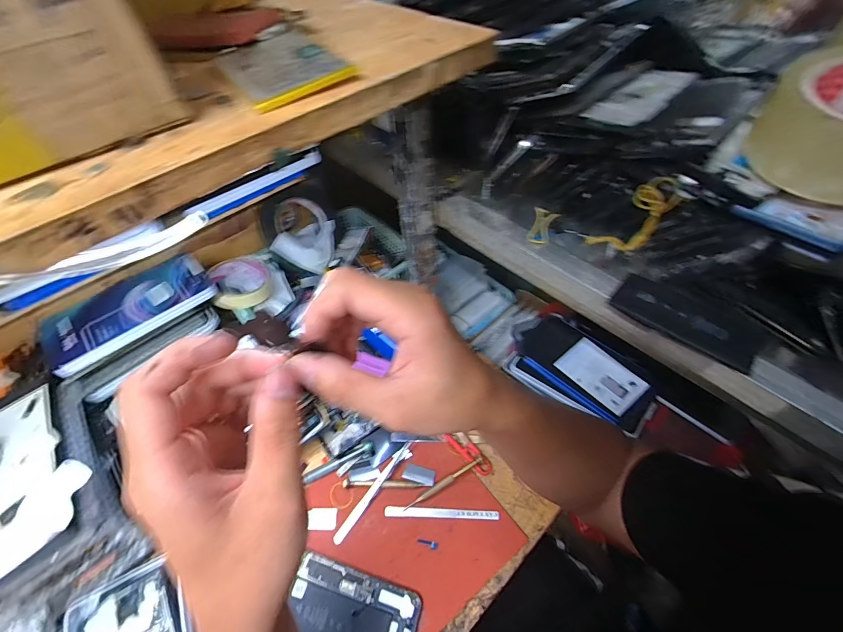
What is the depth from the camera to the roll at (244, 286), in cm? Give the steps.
Edges: (210, 281), (269, 269)
Real size parallel to the image plane ≈ 9.3 cm
Size in the image = √((269 − 210)² + (281 − 269)²) = 60 px
Focal length ≈ 370 px
Distance from the camera = focal length × real size / size in the image = 370 × 9.3 / 60 = 57.4 cm
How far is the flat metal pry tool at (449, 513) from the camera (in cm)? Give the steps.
Edges: (384, 512), (500, 515)
Real size parallel to the image plane ≈ 13.4 cm
Size in the image = √((500 − 384)² + (515 − 512)²) = 116 px
Distance from the camera = focal length × real size / size in the image = 370 × 13.4 / 116 = 42.7 cm
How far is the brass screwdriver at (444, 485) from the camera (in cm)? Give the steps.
Edges: (406, 508), (482, 458)
Real size parallel to the image plane ≈ 10.9 cm
Size in the image = √((482 − 406)² + (508 − 458)²) = 91 px
Distance from the camera = focal length × real size / size in the image = 370 × 10.9 / 91 = 44.3 cm
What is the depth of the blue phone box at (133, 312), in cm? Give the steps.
Edges: (42, 355), (205, 274)
Real size parallel to the image plane ≈ 23.1 cm
Size in the image = √((205 − 42)² + (355 − 274)²) = 182 px
Distance from the camera = focal length × real size / size in the image = 370 × 23.1 / 182 = 47.0 cm
